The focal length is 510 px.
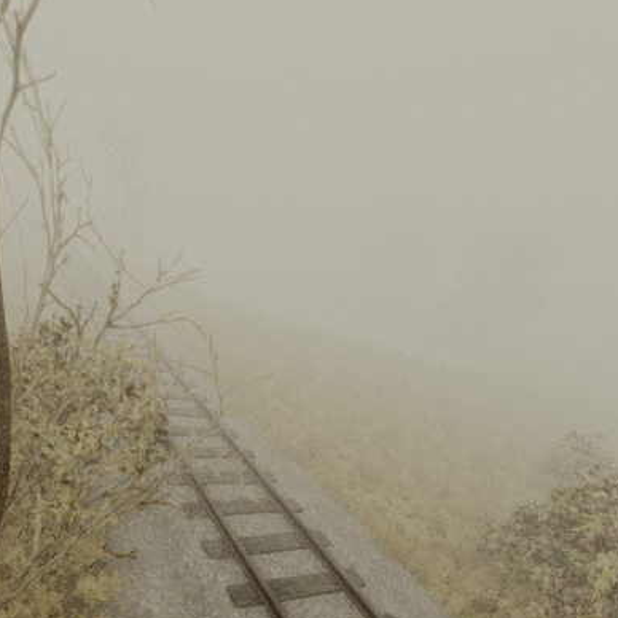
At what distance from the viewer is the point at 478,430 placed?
20.2 metres

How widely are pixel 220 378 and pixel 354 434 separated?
483cm

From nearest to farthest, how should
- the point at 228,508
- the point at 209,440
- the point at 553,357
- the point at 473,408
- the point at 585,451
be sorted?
the point at 228,508 < the point at 209,440 < the point at 585,451 < the point at 473,408 < the point at 553,357

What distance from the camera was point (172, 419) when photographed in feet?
39.5

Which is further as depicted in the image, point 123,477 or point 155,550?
point 123,477

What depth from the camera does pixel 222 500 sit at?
9.18 metres

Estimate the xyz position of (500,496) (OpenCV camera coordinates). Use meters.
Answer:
(5.54, 5.52, 14.69)

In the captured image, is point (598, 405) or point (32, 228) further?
point (598, 405)

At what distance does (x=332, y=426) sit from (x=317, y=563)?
6.83 meters

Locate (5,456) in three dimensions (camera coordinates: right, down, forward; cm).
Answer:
(-240, 117, 373)

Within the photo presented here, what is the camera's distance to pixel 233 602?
681cm

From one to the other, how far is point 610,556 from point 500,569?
2631 mm

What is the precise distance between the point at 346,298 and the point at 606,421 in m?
26.8

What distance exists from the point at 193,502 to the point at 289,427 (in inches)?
223

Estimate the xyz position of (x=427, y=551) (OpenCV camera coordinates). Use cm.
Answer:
(241, 502, 1010)

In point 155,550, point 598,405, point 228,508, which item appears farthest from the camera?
point 598,405

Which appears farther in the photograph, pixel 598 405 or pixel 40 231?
pixel 598 405

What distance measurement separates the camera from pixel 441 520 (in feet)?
41.2

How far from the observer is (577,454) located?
16685 millimetres

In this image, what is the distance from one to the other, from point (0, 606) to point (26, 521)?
3671mm
